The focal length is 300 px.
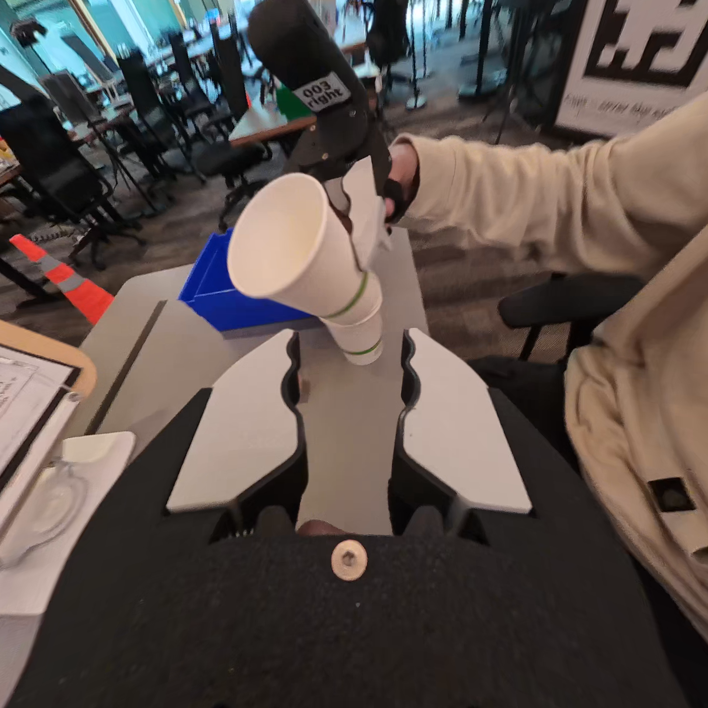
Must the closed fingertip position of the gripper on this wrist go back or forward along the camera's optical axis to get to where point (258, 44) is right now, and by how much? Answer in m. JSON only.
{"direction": "forward", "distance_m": 0.052}

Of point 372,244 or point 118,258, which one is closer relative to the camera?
point 372,244

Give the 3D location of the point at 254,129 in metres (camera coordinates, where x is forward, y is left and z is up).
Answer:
(1.492, 0.497, 1.127)

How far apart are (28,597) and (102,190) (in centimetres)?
319.7

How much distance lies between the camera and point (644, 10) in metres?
0.40

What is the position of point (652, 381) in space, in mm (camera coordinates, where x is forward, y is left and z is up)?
(390, -392, -36)

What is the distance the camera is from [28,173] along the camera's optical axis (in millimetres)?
2007

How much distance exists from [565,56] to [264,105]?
5.987 ft

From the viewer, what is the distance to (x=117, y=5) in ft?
15.43

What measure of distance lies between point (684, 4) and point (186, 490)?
708mm

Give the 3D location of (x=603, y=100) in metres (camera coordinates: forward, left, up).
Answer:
(0.482, -0.404, 0.411)

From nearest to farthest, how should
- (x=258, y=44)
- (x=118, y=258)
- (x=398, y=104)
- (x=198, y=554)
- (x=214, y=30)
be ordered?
(x=198, y=554), (x=258, y=44), (x=214, y=30), (x=118, y=258), (x=398, y=104)

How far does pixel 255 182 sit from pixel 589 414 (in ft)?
9.39

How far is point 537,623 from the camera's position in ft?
0.14

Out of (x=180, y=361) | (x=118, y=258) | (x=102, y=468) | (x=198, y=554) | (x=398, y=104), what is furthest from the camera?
(x=398, y=104)

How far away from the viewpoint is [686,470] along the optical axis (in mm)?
336

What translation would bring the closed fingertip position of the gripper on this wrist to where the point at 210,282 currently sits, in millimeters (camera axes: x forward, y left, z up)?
(455, 287, 135)

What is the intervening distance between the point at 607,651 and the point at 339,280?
0.665 ft

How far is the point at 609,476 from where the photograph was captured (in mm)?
394

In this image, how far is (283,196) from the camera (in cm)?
21.1

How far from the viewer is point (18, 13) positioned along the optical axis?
4.82 metres

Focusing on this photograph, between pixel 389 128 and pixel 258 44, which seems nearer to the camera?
pixel 258 44

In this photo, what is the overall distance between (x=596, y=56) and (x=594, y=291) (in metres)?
0.36

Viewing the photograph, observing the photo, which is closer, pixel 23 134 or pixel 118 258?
pixel 23 134

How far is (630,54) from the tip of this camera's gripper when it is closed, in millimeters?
649

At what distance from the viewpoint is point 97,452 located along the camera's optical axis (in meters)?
0.48

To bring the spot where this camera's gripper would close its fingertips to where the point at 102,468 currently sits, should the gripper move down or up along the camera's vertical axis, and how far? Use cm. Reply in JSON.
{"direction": "down", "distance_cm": 18.5}
